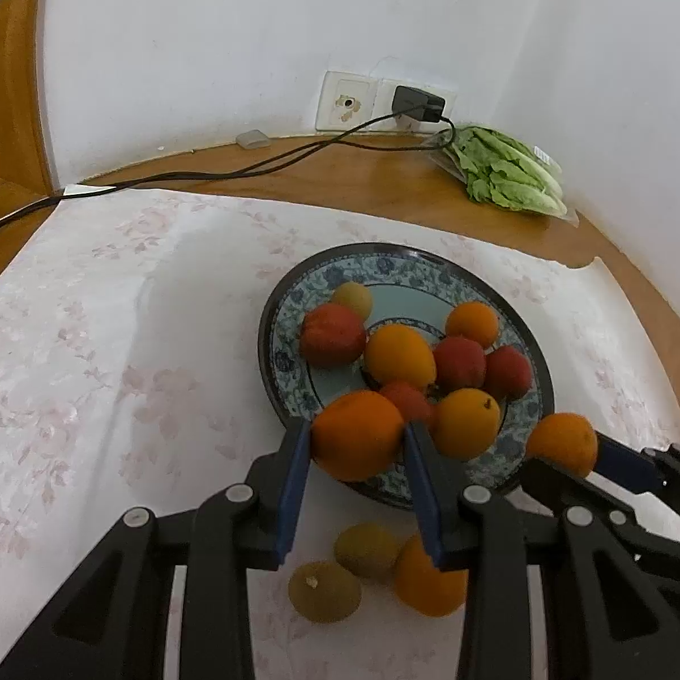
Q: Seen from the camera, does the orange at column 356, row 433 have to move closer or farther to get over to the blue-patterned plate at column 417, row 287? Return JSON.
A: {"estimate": "farther"}
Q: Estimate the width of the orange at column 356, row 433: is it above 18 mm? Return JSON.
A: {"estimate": true}
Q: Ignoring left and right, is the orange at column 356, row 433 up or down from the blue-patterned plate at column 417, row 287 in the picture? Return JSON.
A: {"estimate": "down"}
